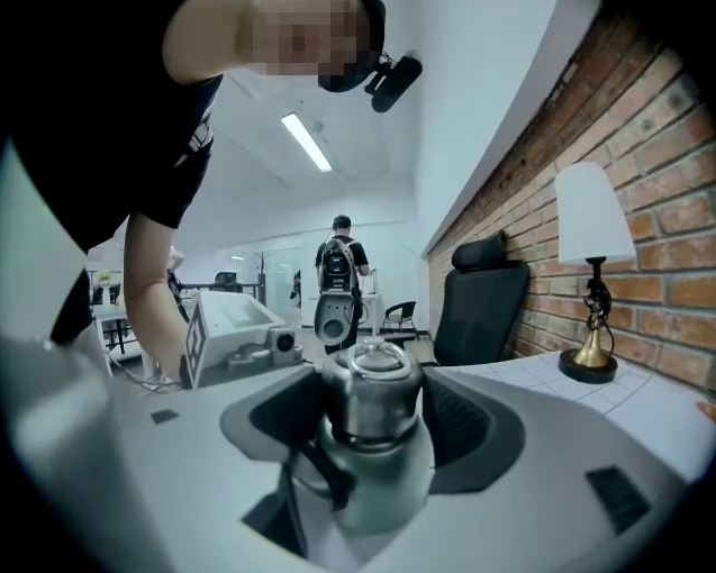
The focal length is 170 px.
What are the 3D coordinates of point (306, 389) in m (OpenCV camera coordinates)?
(-0.030, 0.059, 0.086)

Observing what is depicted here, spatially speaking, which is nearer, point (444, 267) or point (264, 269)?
point (444, 267)

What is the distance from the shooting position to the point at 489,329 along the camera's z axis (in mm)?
573

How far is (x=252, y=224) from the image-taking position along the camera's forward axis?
3.731 meters

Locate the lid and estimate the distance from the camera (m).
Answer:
(372, 385), 0.082 m

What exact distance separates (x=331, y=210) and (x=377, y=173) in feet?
4.123

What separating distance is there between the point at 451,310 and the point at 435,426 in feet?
3.047

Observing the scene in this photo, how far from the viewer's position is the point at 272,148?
87.95 inches

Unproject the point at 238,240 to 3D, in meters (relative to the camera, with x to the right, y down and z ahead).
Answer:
(-3.054, -1.145, 3.726)

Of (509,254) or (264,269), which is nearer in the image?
(509,254)

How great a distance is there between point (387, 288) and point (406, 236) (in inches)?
41.43

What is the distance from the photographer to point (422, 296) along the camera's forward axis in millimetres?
2914

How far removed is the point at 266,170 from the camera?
2.760 m

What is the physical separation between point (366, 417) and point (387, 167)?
12.388 ft

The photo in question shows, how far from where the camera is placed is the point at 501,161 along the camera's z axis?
0.497m

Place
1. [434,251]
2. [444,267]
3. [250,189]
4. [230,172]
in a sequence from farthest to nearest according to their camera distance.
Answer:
[250,189], [230,172], [434,251], [444,267]

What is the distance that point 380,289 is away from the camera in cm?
316.4

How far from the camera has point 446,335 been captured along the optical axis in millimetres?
854
